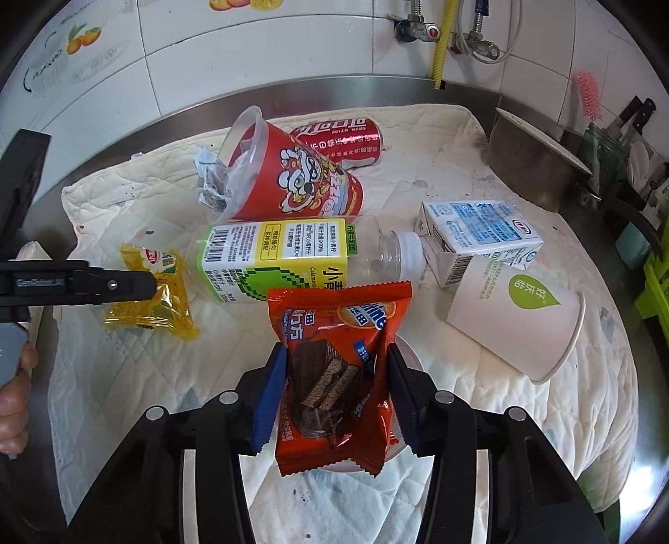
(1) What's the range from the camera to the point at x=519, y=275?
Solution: 12.9 centimetres
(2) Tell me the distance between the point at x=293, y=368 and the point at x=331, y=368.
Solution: 1.8 centimetres
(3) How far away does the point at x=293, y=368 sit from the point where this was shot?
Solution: 11.5 centimetres
